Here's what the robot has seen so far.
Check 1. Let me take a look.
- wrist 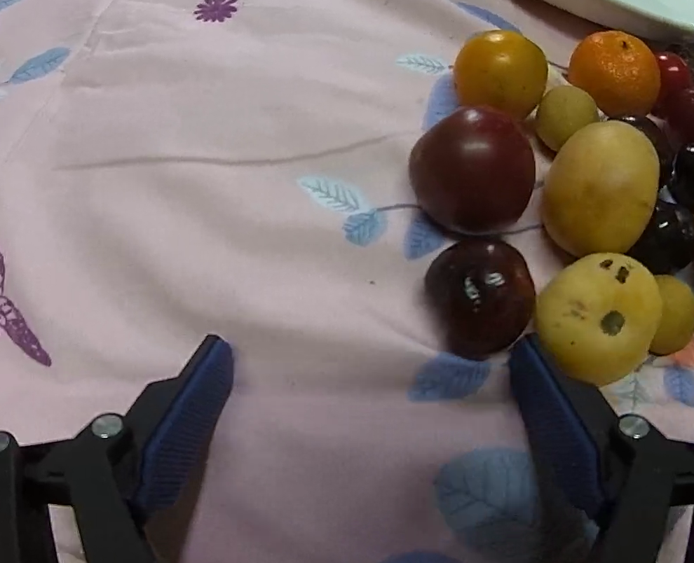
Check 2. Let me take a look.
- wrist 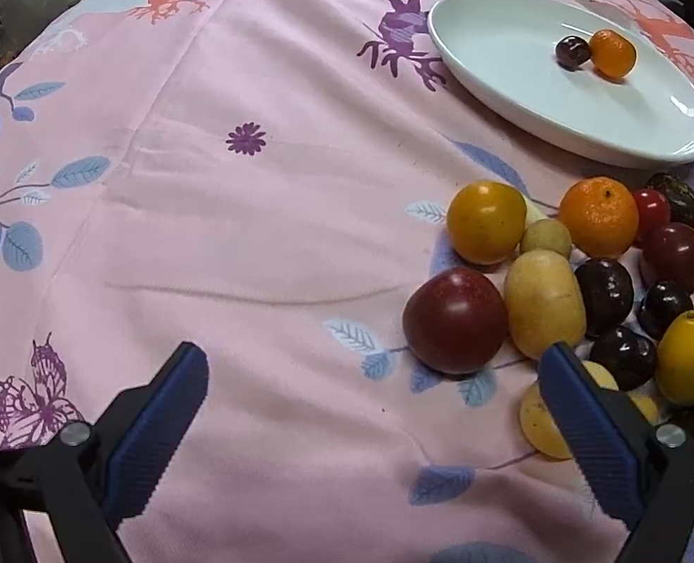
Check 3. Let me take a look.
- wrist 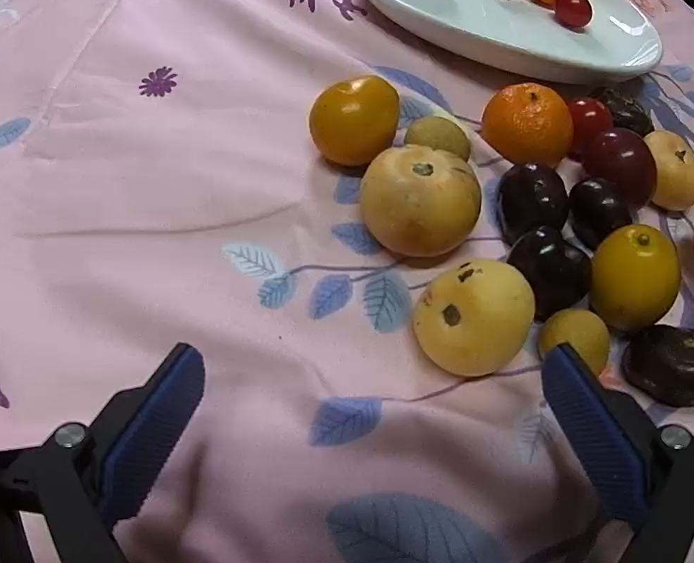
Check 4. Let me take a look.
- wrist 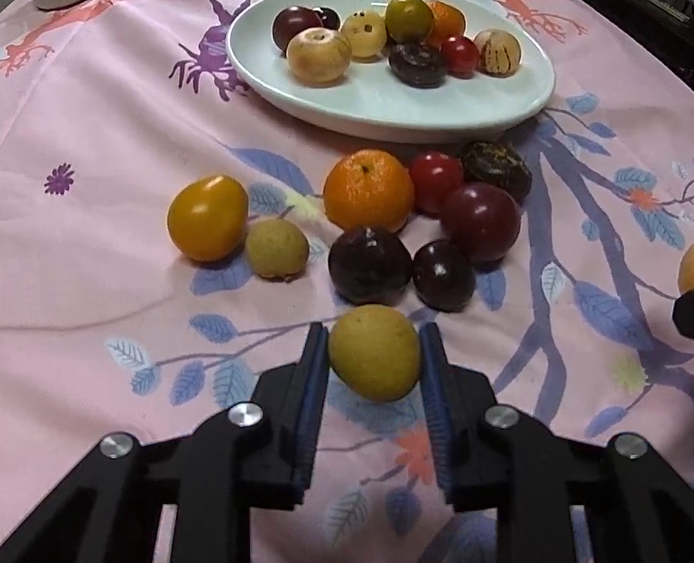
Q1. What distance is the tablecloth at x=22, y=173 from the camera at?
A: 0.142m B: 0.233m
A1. B

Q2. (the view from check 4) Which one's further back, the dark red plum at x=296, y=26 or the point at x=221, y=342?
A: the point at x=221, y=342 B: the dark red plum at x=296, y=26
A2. B

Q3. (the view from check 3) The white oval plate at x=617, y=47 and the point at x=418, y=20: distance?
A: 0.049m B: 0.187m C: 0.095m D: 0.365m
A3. B

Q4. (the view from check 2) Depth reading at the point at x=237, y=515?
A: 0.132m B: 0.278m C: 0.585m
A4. A

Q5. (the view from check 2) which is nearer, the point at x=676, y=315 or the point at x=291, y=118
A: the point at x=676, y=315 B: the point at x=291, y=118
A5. A

